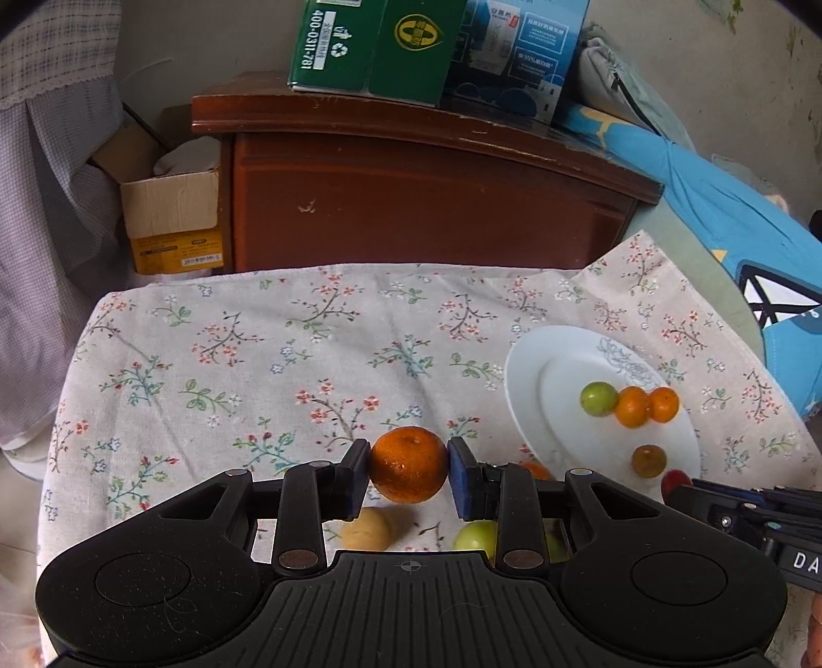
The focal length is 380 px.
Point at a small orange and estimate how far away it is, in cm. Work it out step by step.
Location: (409, 458)
Endpoints: (408, 426), (408, 503)
Size in pixels = 503 - 426 = 77 px
Physical size ≈ 2.9 cm
Depth = focal length × physical size / size in pixels = 380 × 2.9 / 77 = 14.3 cm
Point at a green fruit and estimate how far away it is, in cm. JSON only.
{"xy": [597, 397], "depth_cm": 27.8}
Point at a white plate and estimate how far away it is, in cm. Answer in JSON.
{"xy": [552, 363], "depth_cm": 32.2}
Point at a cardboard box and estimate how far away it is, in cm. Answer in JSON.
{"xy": [392, 50], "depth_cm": 21.0}
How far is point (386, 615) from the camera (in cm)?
4.8
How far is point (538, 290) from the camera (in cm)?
41.4
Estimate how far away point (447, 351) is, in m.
0.31
